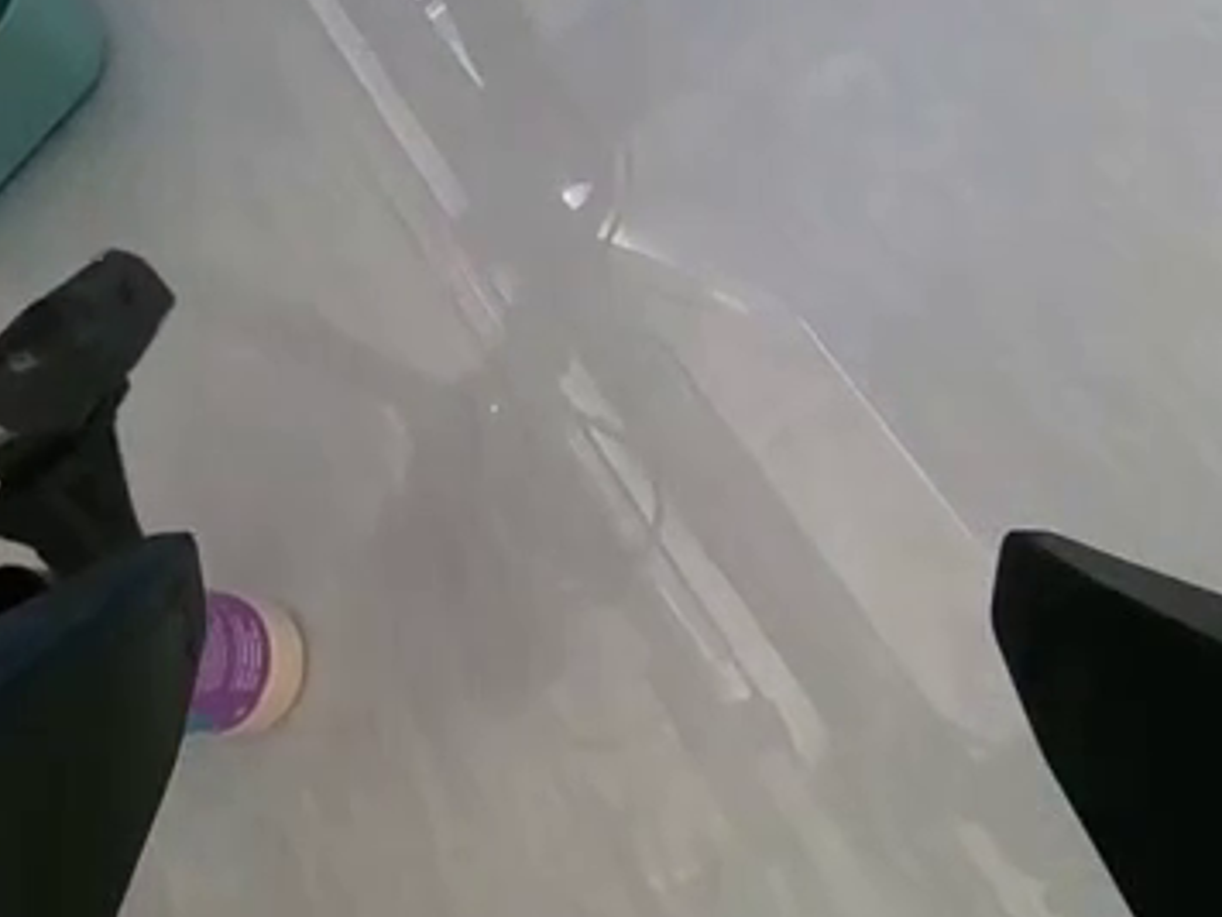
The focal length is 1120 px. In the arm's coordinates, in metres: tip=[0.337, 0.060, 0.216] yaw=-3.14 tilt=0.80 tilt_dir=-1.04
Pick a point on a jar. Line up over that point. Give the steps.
Jar: at (235, 664)
Spot straight below the gripper: (934, 685)
Offset right in the picture ~ -0.209 m
Offset up in the picture ~ 0.009 m
Picture right, in the arm's axes = (cos(yaw), sin(yaw)) = (cos(-3.14), sin(-3.14)) = (-1.000, -0.002)
Picture up, in the arm's axes = (-sin(yaw), cos(yaw)) = (0.002, -1.000)
Move = offset right * picture right + offset up * picture up = -0.209 * (-1.000, -0.002) + 0.009 * (0.002, -1.000) = (0.209, -0.009) m
New position = tip + move = (0.337, 0.060) + (0.209, -0.009) = (0.546, 0.051) m
Distance to move = sqrt(0.209**2 + (-0.009)**2) = 0.209 m
Lined up before the move (within 0.02 m)? 0.209 >= 0.02, so no
